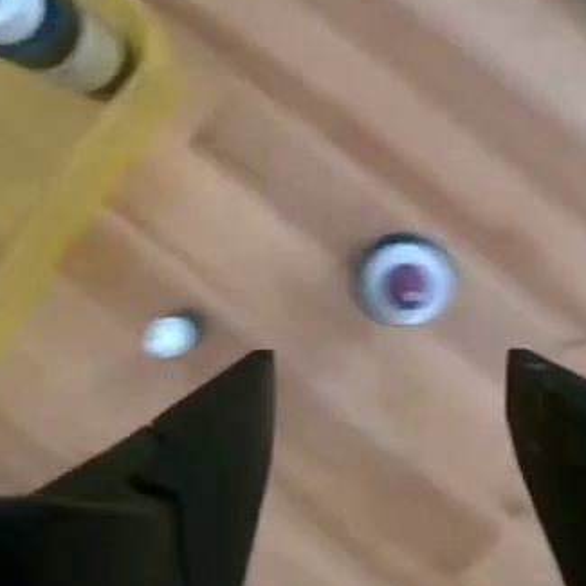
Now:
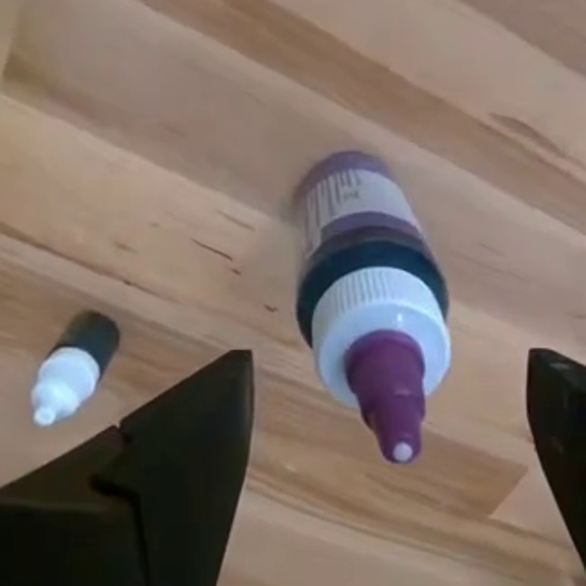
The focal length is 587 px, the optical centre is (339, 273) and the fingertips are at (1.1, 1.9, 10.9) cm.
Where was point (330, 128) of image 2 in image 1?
[391, 212]
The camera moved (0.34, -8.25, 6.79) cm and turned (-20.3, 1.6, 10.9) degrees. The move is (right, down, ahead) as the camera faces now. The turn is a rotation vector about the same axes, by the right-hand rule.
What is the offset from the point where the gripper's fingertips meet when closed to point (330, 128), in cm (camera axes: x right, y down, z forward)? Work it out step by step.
In image 1: (391, 212)
Lens distortion: small
Corrected for the turn = (391, 212) rotated by (20.3, -1.6, -10.9) degrees = (344, -23)
Parallax in y = -23 - 128 = -151 px
Pixels from centre = -23 - 273 = -296 px
Depth = (focal length * move down - pixels from centre * move ahead) / parallax = (587 * (-8.25) - (-296) * 6.79) / (-151) = (-4842.75 - (-2009.84)) / (-151) = -2832.91 / (-151) = 18.8 cm
Right of the camera = (x - centre x) * depth / focal length = (330 - 339) * 18.8 / 587 = -0.3 cm
Down from the camera = (y - centre y) * depth / focal length = (128 - 273) * 18.8 / 587 = -4.6 cm
Offset = (right, down, depth) - fingertips = (-0.3, -4.6, 18.8) - (1.1, 1.9, 10.9) = (-1.4, -6.5, 7.9) cm
Would the fingertips close on that exact spot? no
